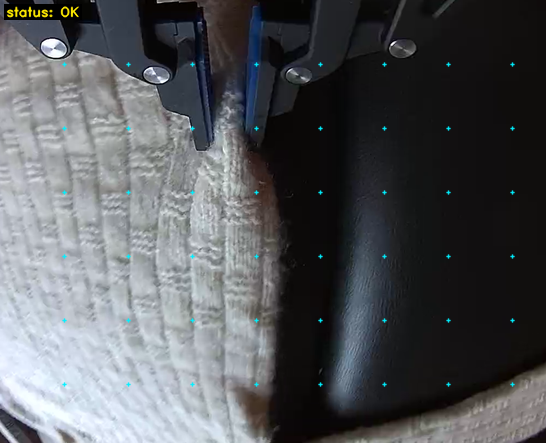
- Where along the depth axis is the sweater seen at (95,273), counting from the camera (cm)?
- 16.6 cm
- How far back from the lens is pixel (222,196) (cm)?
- 13.4 cm
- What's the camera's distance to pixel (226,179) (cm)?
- 12.9 cm
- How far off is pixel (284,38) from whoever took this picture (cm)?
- 7.4 cm
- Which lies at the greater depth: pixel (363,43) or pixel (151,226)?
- pixel (151,226)
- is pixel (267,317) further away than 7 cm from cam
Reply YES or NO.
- YES
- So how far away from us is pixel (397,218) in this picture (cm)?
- 14.0 cm
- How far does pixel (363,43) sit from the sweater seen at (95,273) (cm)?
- 16.9 cm
